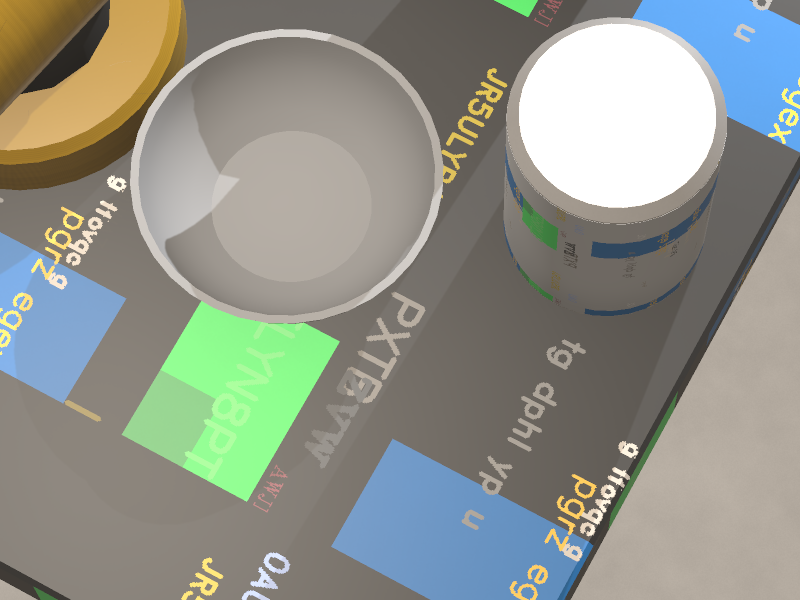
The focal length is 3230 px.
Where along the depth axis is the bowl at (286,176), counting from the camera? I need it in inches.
46.7 inches
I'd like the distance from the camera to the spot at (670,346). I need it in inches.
46.0 inches
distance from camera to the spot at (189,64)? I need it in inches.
45.9 inches
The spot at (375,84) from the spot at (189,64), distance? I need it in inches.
2.7 inches
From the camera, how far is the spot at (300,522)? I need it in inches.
45.3 inches
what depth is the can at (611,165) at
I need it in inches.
42.3 inches
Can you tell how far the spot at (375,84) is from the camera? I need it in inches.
46.2 inches
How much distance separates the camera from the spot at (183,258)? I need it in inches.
45.7 inches
